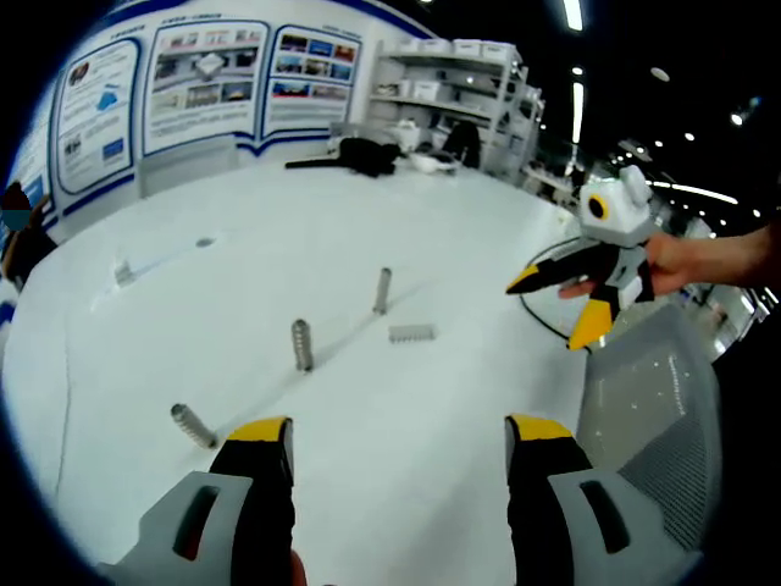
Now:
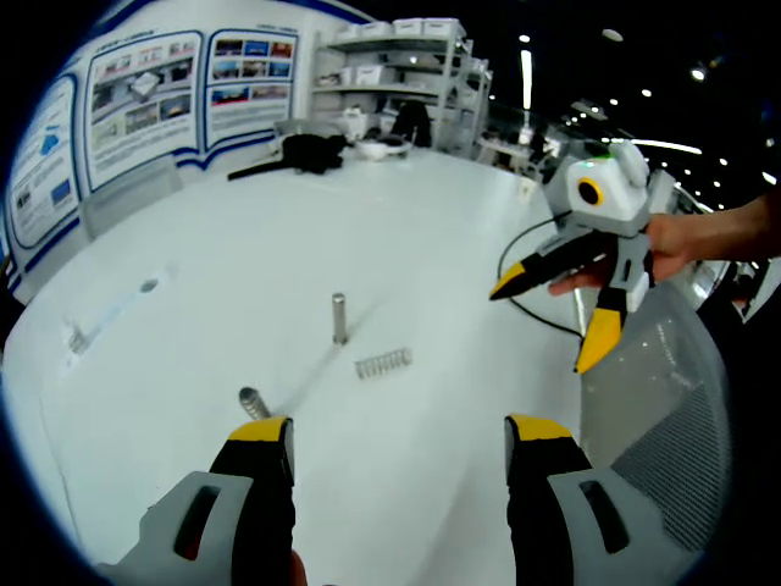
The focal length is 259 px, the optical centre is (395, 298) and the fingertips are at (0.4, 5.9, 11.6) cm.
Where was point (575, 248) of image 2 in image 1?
[584, 257]
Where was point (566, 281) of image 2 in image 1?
[575, 287]
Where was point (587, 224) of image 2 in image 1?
[595, 236]
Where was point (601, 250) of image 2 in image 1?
[608, 264]
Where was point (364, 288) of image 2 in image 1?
[404, 273]
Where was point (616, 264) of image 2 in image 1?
[614, 268]
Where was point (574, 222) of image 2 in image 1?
[585, 235]
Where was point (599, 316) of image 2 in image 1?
[591, 305]
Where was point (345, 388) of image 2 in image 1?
[378, 351]
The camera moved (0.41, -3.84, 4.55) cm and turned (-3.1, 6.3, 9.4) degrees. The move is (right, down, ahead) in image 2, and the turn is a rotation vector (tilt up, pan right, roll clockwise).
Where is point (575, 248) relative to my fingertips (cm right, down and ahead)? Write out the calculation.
In image 1: (584, 257)
Lens distortion: too large to triangulate
Depth ≈ 20.4 cm
Right of the camera ≈ 17.5 cm
Down from the camera ≈ -4.9 cm
Offset = (right, down, depth) - fingertips = (17.5, -4.9, 20.4) - (0.4, 5.9, 11.6) = (17.1, -10.8, 8.8) cm
Would closing now pinch that exact spot? no
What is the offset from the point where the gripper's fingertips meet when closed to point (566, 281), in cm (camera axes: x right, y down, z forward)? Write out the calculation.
In image 1: (575, 287)
Lens distortion: too large to triangulate
Depth ≈ 23.0 cm
Right of the camera ≈ 18.1 cm
Down from the camera ≈ -1.8 cm
Offset = (right, down, depth) - fingertips = (18.1, -1.8, 23.0) - (0.4, 5.9, 11.6) = (17.7, -7.7, 11.4) cm
Would closing now pinch that exact spot? no
